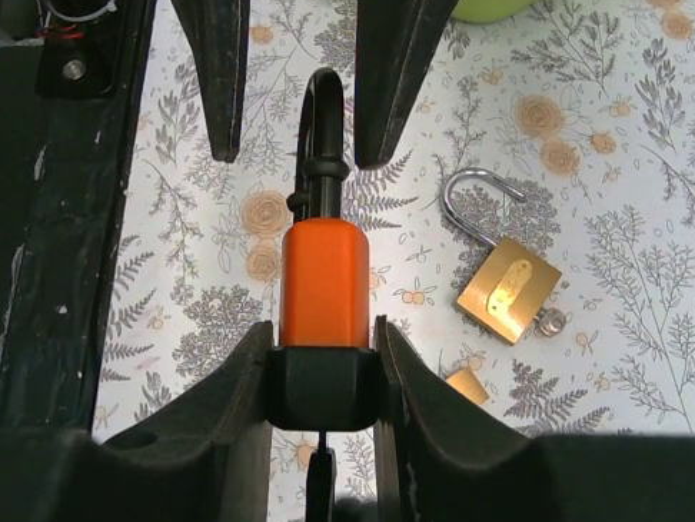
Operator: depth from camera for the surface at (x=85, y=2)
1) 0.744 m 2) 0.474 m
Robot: 2
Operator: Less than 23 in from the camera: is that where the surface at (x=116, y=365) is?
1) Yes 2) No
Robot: 1
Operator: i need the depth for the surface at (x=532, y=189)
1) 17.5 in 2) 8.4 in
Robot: 1
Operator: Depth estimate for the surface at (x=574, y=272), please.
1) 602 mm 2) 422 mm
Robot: 2
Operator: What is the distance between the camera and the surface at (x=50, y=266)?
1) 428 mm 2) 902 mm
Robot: 1
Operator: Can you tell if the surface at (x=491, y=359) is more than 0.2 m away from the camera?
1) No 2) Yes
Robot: 2
